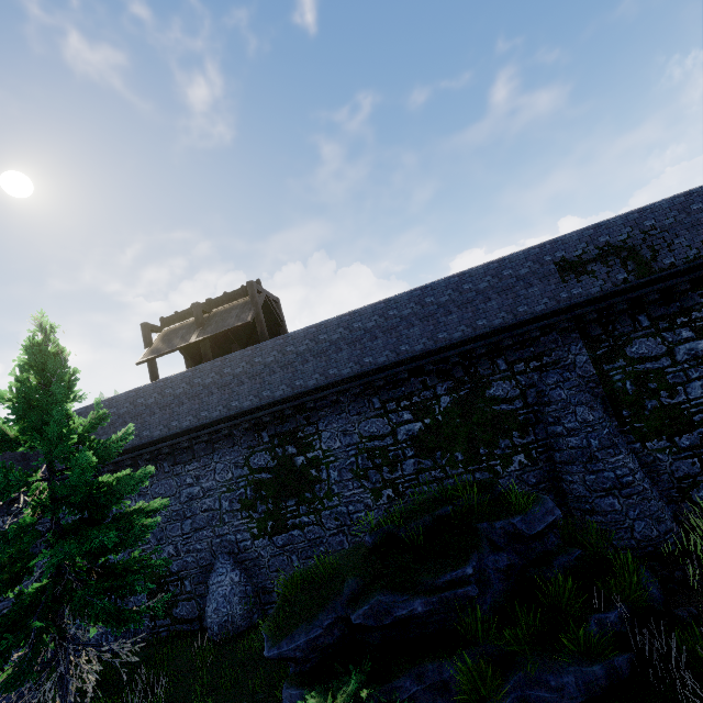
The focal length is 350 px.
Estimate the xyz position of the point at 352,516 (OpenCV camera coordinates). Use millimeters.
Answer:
(21, 6467, 13750)

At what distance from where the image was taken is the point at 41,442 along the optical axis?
27.4 feet

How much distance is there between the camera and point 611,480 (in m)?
10.7

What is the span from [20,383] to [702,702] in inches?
557

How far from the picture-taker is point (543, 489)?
1243 cm

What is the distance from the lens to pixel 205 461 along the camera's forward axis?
15438 mm

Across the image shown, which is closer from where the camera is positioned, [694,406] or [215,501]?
[694,406]

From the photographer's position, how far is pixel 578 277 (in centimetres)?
1262

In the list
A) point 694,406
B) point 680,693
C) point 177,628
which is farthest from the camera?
point 177,628

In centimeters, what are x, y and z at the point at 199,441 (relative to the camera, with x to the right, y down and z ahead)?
(-677, 398, 1564)

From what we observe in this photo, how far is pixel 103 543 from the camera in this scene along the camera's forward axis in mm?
6926

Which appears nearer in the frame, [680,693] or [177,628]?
[680,693]

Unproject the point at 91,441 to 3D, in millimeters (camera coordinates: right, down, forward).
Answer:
(-6623, 2282, 8961)

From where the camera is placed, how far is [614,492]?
10.6m

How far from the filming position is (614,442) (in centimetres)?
1123

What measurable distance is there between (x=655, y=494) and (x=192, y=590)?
1736 cm

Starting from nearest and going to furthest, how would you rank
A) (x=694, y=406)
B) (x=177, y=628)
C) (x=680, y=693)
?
(x=680, y=693), (x=694, y=406), (x=177, y=628)

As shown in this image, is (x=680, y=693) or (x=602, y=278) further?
(x=602, y=278)

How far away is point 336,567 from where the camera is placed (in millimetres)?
9758

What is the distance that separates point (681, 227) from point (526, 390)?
7.56 metres

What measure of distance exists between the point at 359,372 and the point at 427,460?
4.24m

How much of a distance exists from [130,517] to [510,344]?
13.0 m

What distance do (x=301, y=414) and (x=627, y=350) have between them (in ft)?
40.6
